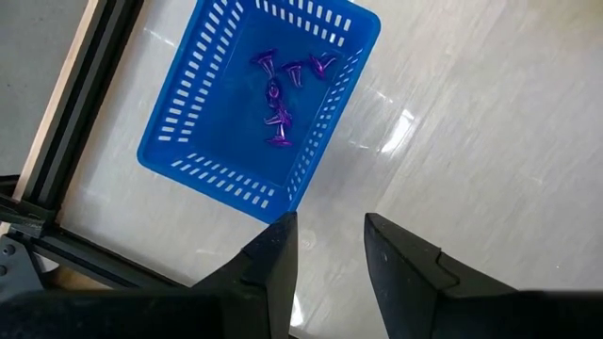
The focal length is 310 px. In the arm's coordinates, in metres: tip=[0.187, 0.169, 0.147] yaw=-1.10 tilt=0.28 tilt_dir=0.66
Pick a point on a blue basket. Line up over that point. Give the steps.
Blue basket: at (188, 141)
Going straight down, the gripper lands at: (326, 182)
Error right in the picture ≈ -0.112 m
Error up in the picture ≈ 0.034 m
Picture right, in the arm's axes = (cos(yaw), sin(yaw)) = (cos(-1.10), sin(-1.10)) = (0.454, -0.891)
Picture up, in the arm's axes = (-sin(yaw), cos(yaw)) = (0.891, 0.454)
Move = error right × picture right + error up × picture up = -0.112 × (0.454, -0.891) + 0.034 × (0.891, 0.454) = (-0.021, 0.115) m
New position = tip + move = (0.187, 0.169) + (-0.021, 0.115) = (0.166, 0.284) m
Distance to move = √((-0.021)² + 0.115²) = 0.117 m
Already lined up (within 0.02 m)? 0.117 ≥ 0.02, so no
